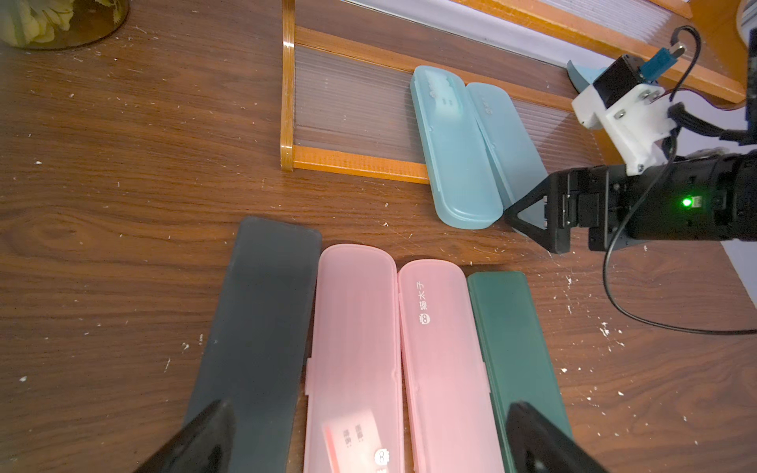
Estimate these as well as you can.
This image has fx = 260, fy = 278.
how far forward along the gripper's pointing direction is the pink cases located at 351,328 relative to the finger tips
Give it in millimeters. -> 112 mm
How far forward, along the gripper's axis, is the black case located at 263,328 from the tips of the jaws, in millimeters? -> 92 mm
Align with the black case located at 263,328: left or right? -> Left
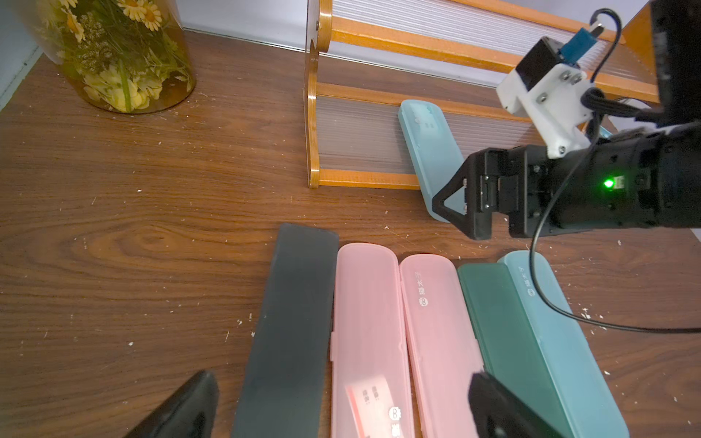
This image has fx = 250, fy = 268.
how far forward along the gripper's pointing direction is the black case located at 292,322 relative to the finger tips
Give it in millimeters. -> 108 mm
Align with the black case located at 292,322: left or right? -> Left
